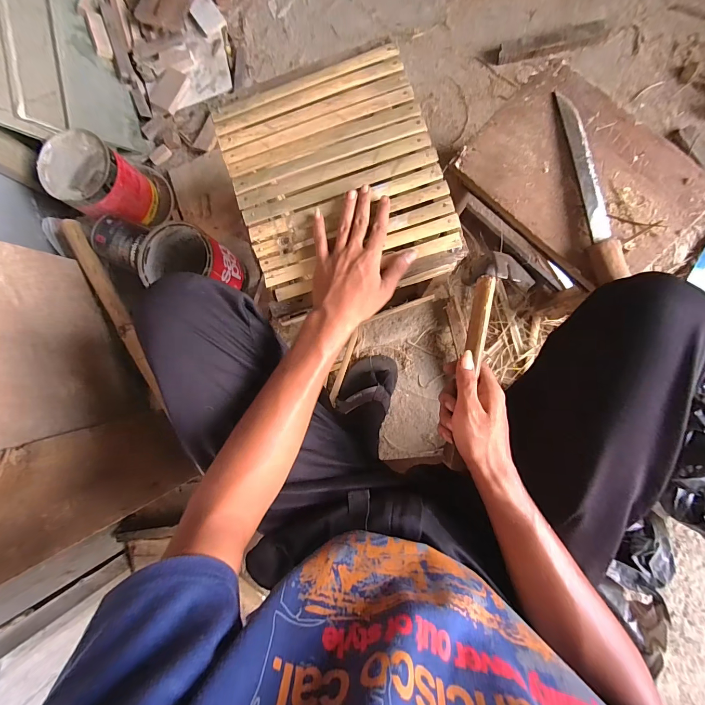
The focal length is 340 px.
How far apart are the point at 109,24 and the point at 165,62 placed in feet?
0.483

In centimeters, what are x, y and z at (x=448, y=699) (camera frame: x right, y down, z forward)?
(6.2, 22.2, 21.4)

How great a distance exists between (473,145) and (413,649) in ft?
2.015

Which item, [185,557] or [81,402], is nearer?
[185,557]

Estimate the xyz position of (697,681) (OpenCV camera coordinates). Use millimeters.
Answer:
(689, 656, 668)

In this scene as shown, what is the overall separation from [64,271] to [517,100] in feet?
2.937

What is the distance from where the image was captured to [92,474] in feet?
1.960

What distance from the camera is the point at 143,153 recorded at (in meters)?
0.826

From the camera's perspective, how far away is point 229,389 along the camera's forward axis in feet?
1.251

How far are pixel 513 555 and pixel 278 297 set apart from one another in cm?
39.3

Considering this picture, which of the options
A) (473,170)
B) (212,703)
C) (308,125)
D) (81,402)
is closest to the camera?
(212,703)

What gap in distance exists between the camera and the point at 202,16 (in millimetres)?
825

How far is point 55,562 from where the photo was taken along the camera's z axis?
666 mm

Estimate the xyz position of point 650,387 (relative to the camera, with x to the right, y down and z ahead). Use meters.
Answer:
(0.298, 0.035, 0.335)

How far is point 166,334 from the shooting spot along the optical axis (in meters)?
0.357

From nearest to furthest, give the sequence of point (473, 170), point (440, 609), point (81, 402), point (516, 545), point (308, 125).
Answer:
1. point (440, 609)
2. point (516, 545)
3. point (308, 125)
4. point (473, 170)
5. point (81, 402)

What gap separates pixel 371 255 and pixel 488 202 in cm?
25.1

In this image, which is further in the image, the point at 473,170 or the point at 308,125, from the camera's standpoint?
the point at 473,170

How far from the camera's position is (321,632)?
24.4cm

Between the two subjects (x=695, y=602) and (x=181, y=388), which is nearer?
(x=181, y=388)

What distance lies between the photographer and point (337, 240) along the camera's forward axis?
1.360ft

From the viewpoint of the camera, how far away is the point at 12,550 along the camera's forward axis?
0.464 metres

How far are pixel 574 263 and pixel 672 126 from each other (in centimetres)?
48.5
